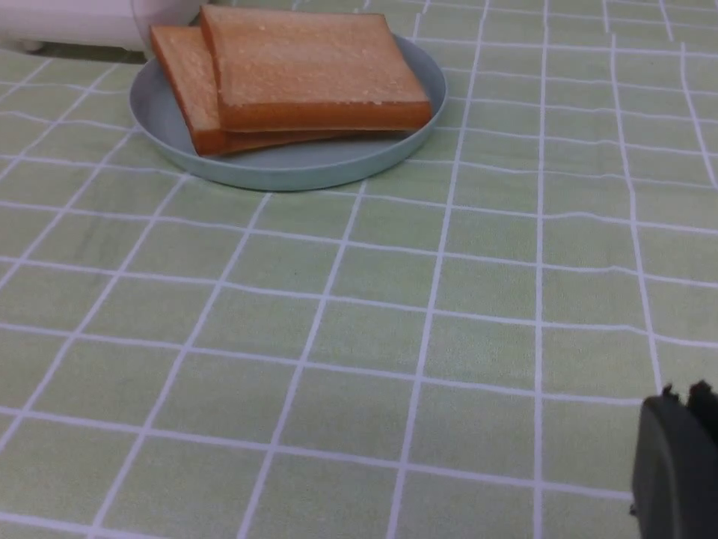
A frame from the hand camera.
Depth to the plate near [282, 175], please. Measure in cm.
Estimated at 35.8 centimetres.
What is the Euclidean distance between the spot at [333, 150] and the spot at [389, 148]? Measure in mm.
Roughly 42 millimetres.
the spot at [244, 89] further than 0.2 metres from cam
yes
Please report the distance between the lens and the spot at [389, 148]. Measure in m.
Depth: 0.361 metres.
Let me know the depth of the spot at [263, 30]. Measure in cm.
Roughly 41.6 centimetres from the viewpoint.
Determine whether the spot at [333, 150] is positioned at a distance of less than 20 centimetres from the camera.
no
